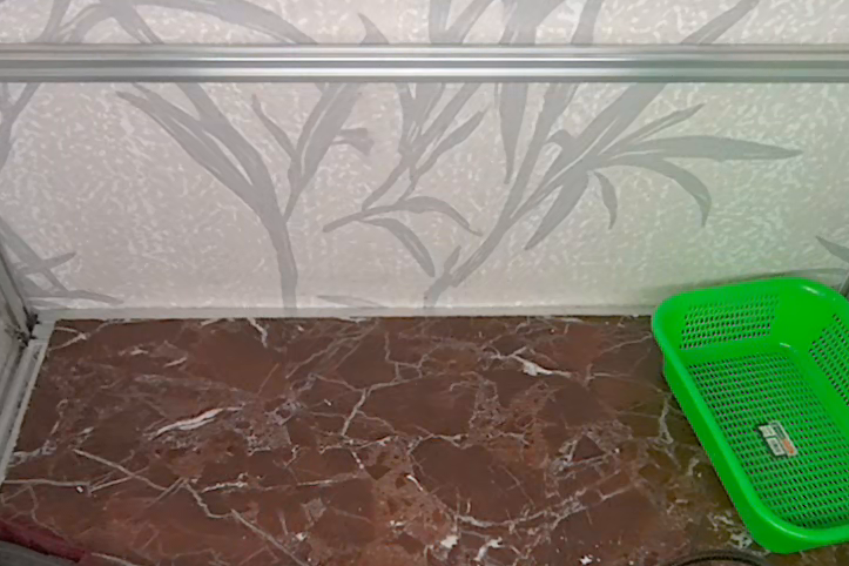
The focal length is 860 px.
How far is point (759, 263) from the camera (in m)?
1.236
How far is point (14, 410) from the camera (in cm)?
117.0
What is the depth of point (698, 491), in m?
1.063
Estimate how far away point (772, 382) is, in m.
1.169
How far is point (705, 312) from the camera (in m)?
1.157
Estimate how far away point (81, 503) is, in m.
1.054
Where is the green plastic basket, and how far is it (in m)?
(804, 428), 1.115 m
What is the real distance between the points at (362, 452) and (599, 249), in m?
0.447
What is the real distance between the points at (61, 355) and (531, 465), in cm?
66.6
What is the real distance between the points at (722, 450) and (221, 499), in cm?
59.3
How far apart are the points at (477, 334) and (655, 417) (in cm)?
27.2
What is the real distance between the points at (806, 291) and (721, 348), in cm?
12.9
